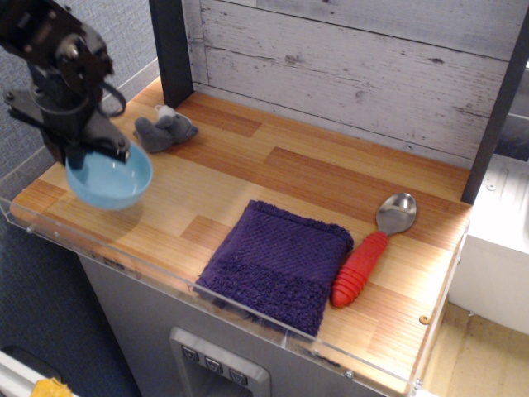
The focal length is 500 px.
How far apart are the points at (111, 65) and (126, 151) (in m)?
0.086
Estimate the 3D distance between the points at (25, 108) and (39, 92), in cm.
5.0
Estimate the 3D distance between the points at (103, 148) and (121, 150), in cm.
1.7
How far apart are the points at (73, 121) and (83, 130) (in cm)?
2.4
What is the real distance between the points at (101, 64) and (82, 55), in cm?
2.8
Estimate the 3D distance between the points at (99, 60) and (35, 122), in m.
0.114
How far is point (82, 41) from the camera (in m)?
0.299
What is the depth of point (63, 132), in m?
0.392
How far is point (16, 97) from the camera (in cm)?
39.4
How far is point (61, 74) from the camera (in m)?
0.307
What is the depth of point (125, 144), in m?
0.401
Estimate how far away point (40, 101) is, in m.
0.349
